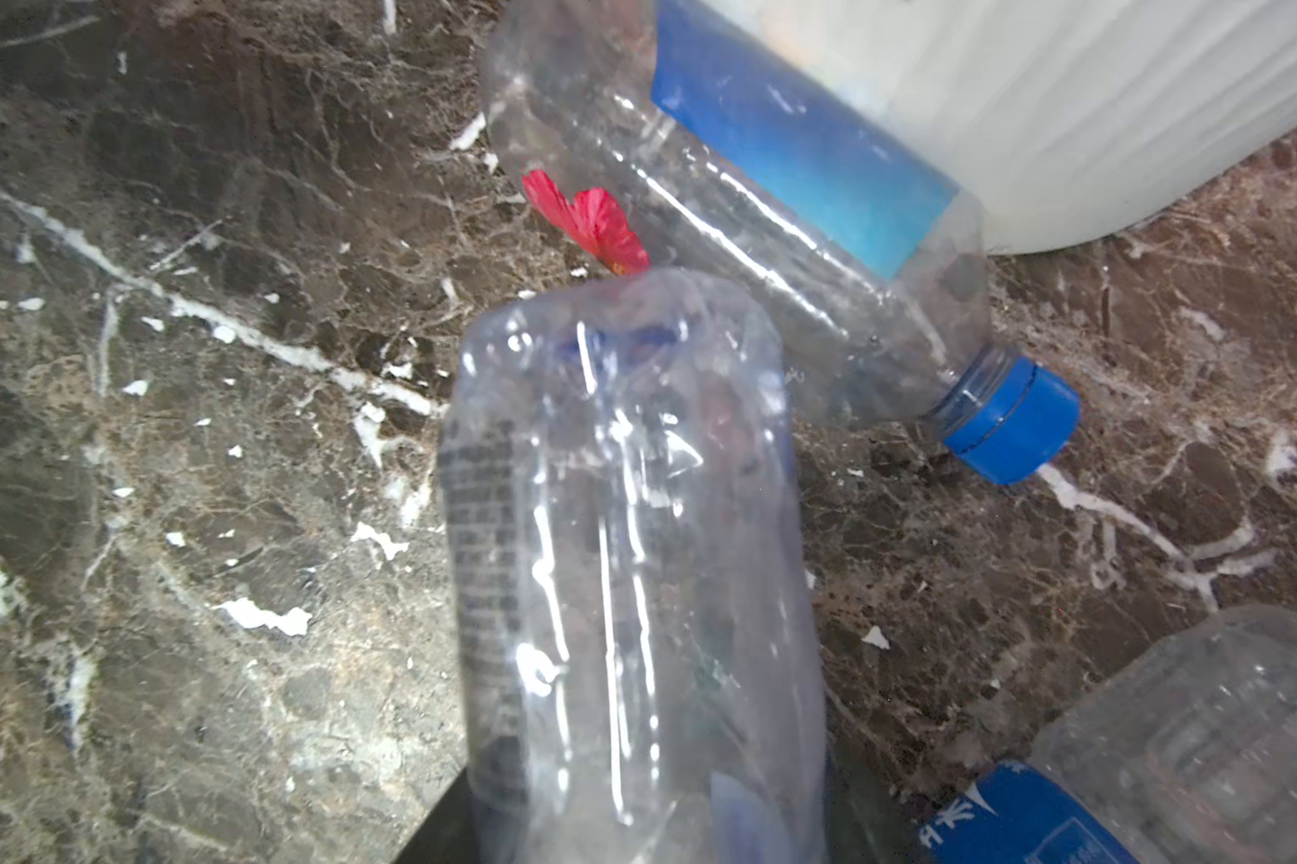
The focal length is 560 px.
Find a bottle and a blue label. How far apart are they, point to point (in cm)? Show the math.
Bottle: at (717, 165), depth ≈ 14.0 cm
Blue label: at (822, 159), depth ≈ 13.9 cm
Difference in the image plane ≈ 2.6 cm
Depth difference = 14.0 - 13.9 = 0.1 cm
Total distance = sqrt(difference in the image plane^2 + depth difference^2) = sqrt(2.6^2 + 0.1^2) = 2.6 cm
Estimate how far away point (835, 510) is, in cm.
18.7
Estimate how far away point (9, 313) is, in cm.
20.9
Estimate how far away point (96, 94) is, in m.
0.220
